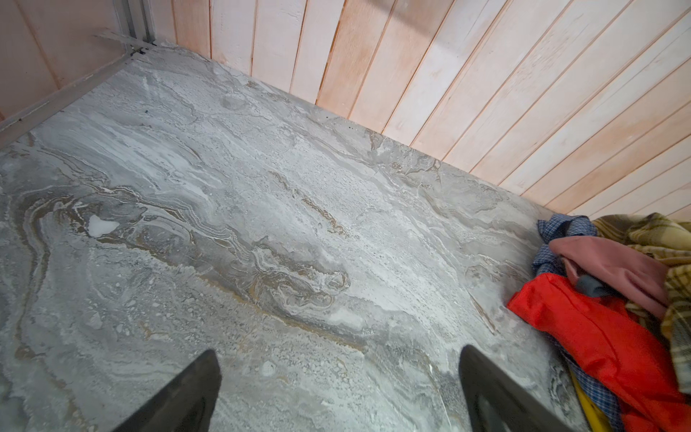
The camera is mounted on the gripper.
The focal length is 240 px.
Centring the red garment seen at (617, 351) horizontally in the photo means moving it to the left.
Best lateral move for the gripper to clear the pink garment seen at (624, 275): left.
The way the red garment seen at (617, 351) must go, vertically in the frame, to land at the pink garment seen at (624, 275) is up.
